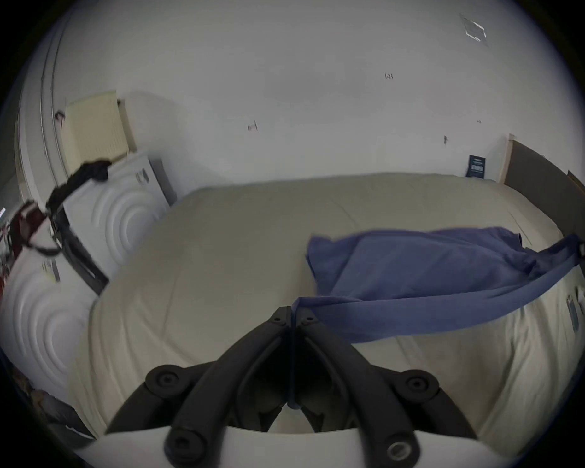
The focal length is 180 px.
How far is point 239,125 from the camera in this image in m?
0.72

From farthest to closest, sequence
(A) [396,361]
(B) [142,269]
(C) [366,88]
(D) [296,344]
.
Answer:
(C) [366,88] → (B) [142,269] → (A) [396,361] → (D) [296,344]

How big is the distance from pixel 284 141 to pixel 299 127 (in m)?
0.09

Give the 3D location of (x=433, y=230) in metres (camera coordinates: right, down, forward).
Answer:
(0.374, -0.010, 0.381)

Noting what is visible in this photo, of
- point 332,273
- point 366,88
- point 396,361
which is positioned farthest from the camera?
point 366,88

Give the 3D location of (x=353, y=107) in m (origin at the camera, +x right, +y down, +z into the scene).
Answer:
(0.260, -0.551, 0.619)

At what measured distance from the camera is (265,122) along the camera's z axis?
2.315 feet

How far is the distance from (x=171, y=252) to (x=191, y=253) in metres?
0.09

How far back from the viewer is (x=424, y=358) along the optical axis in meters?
0.18

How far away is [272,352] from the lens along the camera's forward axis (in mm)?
73

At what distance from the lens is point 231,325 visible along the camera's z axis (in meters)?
0.28

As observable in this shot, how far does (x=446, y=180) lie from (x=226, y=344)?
3.257 feet

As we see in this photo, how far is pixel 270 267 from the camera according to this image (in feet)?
1.23

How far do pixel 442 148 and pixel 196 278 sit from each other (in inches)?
46.22

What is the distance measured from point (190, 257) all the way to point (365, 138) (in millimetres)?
836

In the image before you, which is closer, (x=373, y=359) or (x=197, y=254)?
(x=373, y=359)

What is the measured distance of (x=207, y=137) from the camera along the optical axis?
76.0 cm

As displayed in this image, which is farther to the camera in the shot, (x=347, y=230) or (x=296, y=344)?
(x=347, y=230)

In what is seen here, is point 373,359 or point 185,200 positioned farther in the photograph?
point 185,200

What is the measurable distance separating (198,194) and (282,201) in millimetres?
474

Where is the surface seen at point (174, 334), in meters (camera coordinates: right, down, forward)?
(-0.230, 0.195, 0.262)

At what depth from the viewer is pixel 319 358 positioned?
2.58 inches

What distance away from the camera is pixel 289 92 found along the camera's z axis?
611mm
